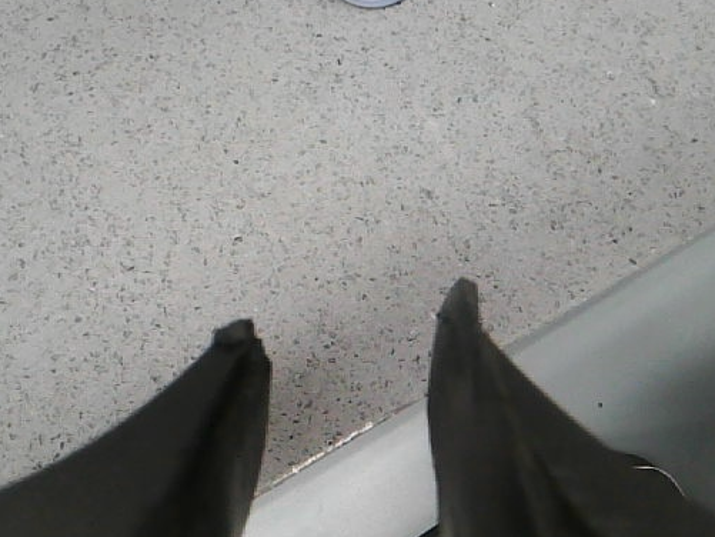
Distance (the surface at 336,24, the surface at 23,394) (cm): 21.9
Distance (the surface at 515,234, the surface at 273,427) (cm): 13.5
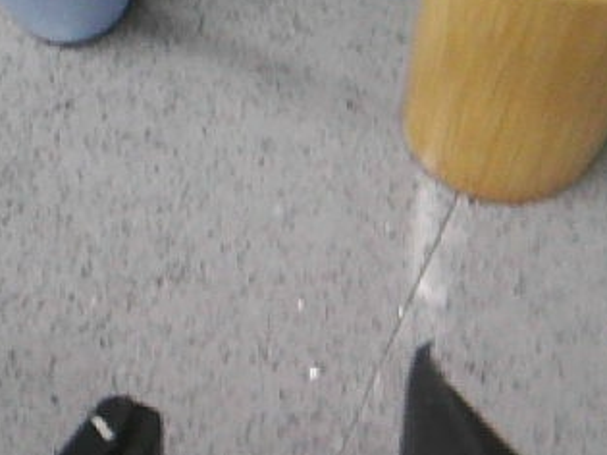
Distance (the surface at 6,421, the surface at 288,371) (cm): 10.4
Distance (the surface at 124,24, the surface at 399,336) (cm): 18.4
